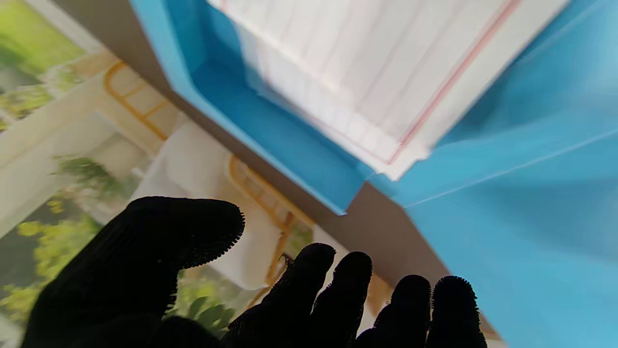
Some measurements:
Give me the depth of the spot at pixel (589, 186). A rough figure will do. around 15 cm
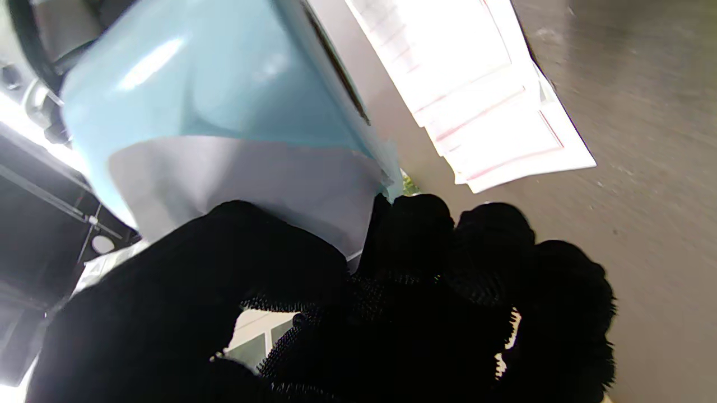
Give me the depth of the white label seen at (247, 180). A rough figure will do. around 9 cm
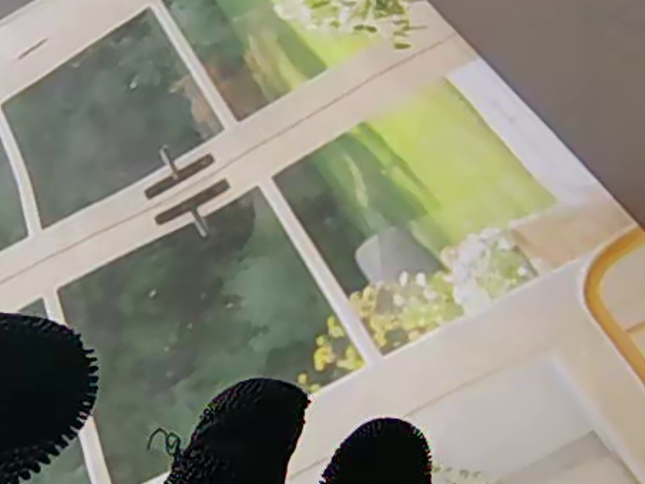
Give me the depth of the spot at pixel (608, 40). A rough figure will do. around 46 cm
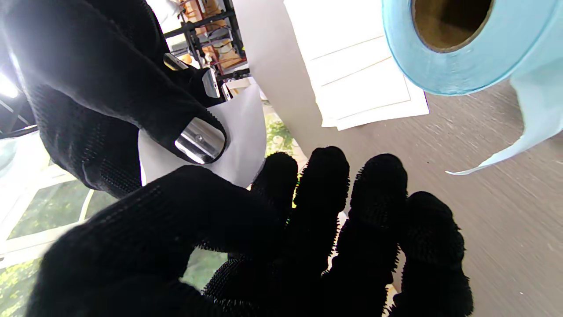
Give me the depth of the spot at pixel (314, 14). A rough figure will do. around 28 cm
